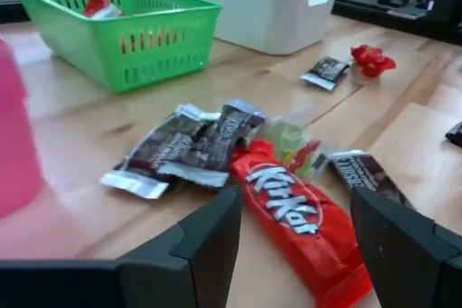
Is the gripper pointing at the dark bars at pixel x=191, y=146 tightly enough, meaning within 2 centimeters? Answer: Nope.
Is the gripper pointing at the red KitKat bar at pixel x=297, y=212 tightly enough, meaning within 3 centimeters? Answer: Yep.
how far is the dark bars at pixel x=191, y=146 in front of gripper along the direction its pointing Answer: 5.3 centimeters.
